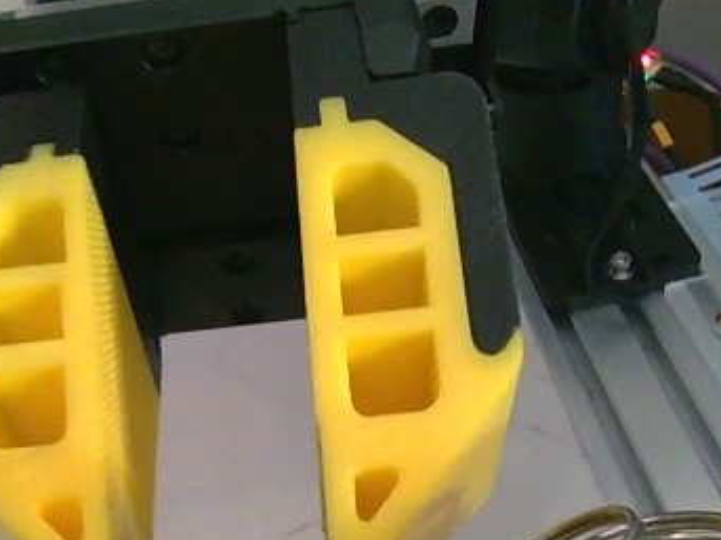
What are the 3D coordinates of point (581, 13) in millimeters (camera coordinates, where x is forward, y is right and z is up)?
(355, 86, 100)

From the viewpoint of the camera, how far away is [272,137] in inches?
5.46

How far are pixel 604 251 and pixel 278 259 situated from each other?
277 millimetres

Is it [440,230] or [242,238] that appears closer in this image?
[440,230]

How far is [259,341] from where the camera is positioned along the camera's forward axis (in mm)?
416

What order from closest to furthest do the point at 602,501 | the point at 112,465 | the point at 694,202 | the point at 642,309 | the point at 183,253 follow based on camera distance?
the point at 112,465 < the point at 183,253 < the point at 602,501 < the point at 642,309 < the point at 694,202

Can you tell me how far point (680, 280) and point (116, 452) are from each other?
34.7 cm

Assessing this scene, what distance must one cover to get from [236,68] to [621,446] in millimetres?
268

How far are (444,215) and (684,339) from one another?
0.982 ft

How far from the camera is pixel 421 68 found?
0.402 ft

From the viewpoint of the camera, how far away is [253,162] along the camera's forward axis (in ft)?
0.464

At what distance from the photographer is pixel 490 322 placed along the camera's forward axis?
10.4 centimetres

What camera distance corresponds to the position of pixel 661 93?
49.5 centimetres

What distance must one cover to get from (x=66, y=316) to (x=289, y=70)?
53 millimetres

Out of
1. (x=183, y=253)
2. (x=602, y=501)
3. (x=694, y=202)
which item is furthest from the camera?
(x=694, y=202)

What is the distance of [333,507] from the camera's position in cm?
9.4

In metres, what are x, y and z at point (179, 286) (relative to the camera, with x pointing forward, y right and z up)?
(0.156, -0.034, -0.003)

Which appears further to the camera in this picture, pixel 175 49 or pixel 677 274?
pixel 677 274

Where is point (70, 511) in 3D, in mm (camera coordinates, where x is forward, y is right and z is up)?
(94, -35, -29)

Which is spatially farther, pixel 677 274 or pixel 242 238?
pixel 677 274

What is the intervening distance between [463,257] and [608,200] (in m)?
0.322

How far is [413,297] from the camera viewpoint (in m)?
0.111

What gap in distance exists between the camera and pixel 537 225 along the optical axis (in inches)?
16.60
